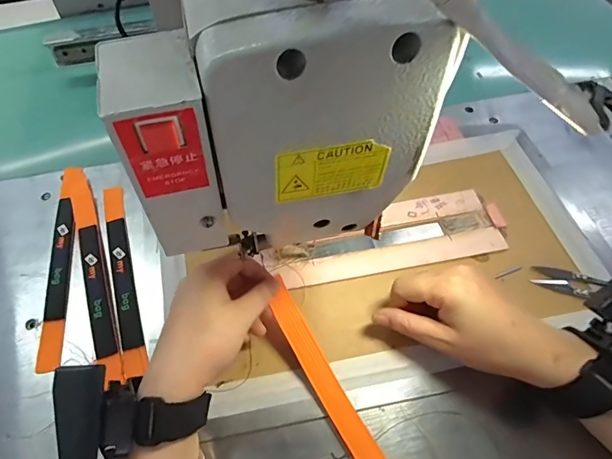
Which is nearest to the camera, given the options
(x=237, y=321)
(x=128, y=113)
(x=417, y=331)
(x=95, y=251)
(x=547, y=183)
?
(x=128, y=113)

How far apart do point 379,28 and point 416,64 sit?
0.98 inches

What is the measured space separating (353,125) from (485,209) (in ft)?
0.954

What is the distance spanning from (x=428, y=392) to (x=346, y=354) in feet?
0.224

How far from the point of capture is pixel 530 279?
405 millimetres

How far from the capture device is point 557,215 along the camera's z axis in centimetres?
44.1

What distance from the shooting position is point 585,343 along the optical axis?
31.8 centimetres

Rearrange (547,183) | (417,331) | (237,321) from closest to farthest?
(237,321), (417,331), (547,183)

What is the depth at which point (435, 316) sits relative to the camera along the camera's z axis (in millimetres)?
336

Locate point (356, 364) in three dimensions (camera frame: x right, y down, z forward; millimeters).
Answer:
(40, 112, 350)

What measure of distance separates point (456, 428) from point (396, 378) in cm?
5.4

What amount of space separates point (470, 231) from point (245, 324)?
245 mm

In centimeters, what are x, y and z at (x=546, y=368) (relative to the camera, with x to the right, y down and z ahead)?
(16.1, 9.4, 30.4)

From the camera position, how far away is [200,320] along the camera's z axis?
0.282m

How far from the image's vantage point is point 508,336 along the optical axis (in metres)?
0.308

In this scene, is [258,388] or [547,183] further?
[547,183]

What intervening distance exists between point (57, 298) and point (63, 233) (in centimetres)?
7.0

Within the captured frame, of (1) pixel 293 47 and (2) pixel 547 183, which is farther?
(2) pixel 547 183

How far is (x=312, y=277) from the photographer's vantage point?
1.268 feet

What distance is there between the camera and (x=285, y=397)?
1.094ft

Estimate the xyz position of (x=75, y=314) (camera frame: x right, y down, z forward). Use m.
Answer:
(-0.214, 0.079, 0.360)

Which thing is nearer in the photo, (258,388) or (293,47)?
(293,47)

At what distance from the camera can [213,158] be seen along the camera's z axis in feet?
0.633
